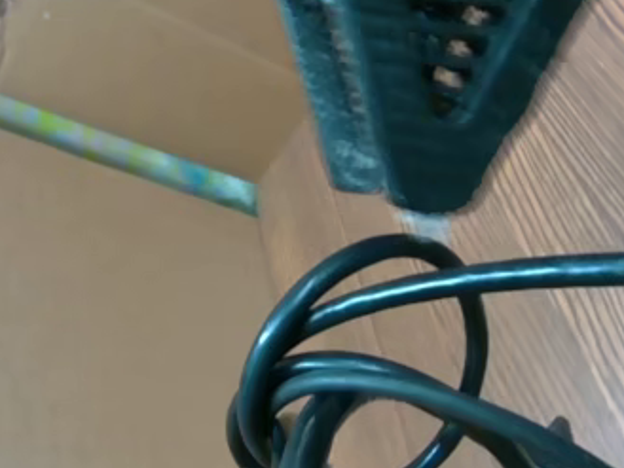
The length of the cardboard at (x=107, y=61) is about 42.4 cm.
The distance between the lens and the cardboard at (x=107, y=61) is 83.6 cm.
